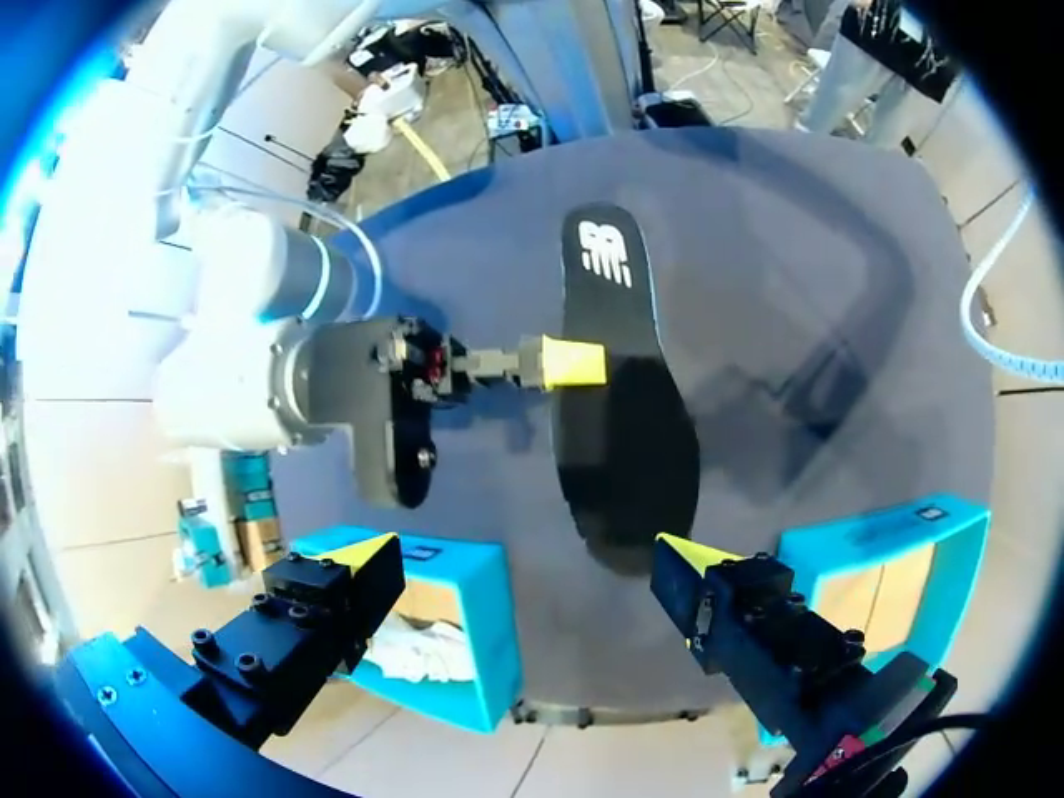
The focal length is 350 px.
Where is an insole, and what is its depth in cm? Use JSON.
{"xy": [625, 441], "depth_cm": 19.8}
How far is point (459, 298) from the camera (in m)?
0.535
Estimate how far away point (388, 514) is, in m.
0.585
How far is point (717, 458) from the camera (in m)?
0.406
